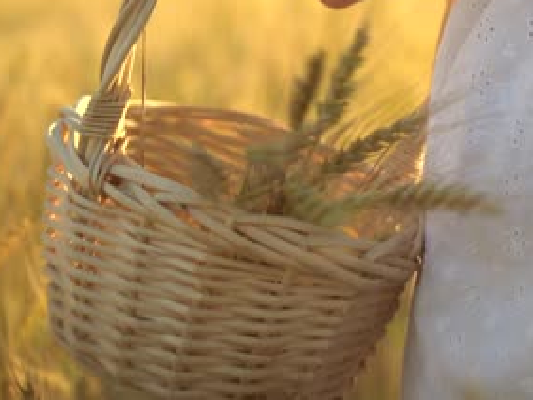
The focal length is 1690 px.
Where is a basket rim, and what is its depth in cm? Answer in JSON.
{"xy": [213, 211], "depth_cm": 110.7}
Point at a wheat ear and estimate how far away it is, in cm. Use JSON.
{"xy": [422, 200], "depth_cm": 102.6}
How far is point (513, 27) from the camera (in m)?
1.20
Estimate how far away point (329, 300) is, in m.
1.16
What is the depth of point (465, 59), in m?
1.21
